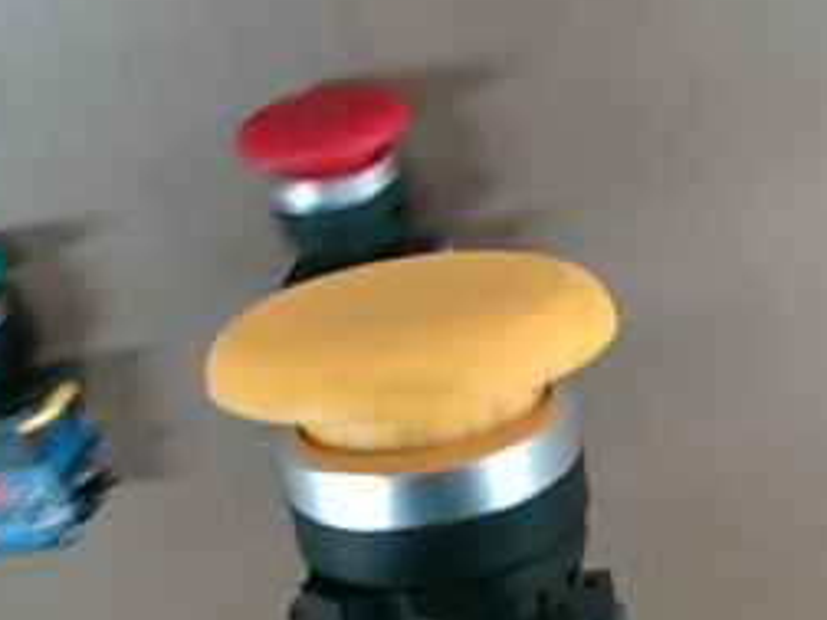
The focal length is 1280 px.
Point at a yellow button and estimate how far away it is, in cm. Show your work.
Pixel: (405, 352)
Endpoints: (206, 379), (613, 328)
Size in pixels = sqrt((613 - 206)^2 + (379 - 328)^2) = 410 px
Actual size: about 3.9 cm
Depth = focal length * actual size / size in pixels = 1280 * 3.9 / 410 = 12.2 cm
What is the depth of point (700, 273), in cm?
31.1
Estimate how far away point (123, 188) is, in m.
0.31
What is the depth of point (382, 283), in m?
0.14
